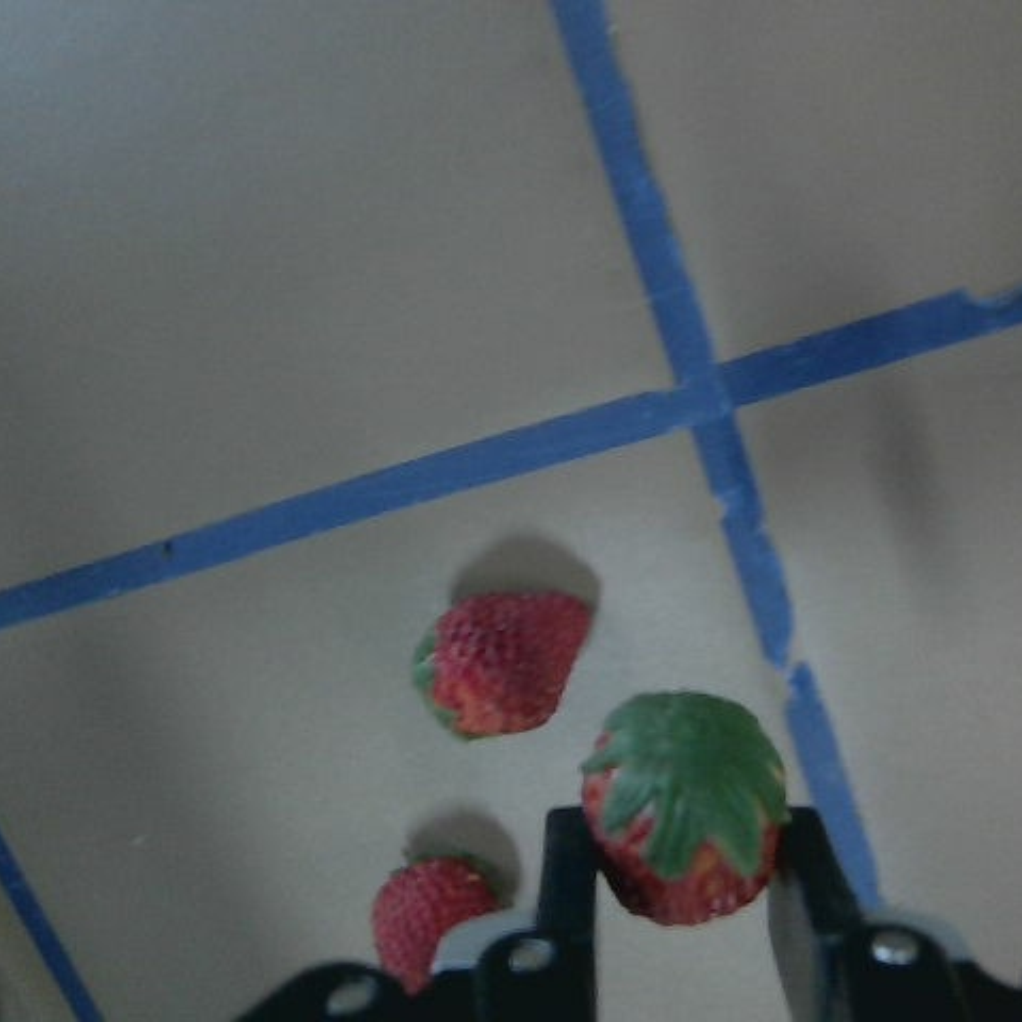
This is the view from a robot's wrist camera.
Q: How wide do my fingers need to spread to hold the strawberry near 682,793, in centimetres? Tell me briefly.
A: About 2.9 centimetres, judging by the image.
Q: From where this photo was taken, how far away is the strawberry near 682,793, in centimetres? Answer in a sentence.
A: I'd estimate 13.5 centimetres.
